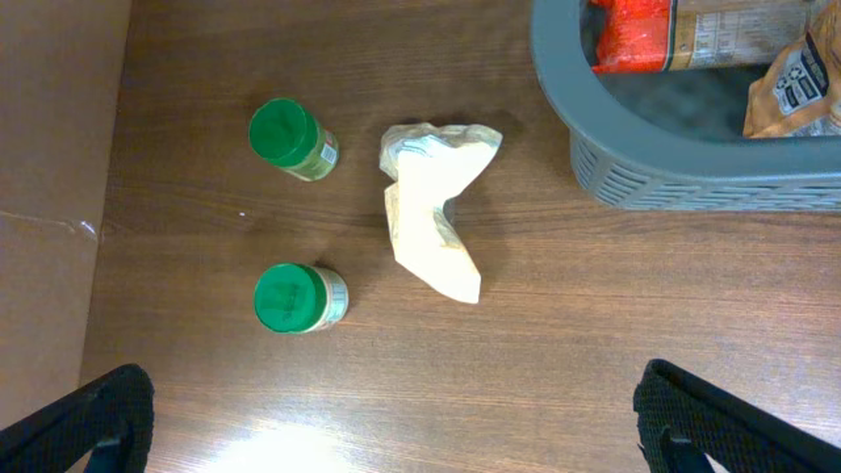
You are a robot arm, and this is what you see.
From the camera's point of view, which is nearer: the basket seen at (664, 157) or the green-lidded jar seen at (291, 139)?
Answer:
Should be the basket.
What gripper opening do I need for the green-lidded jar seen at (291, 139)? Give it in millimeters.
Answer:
61 mm wide.
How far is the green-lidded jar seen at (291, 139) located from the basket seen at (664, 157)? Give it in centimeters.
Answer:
34.7 cm or so.
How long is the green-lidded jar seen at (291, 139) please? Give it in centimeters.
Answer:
Maybe 9.4 cm.
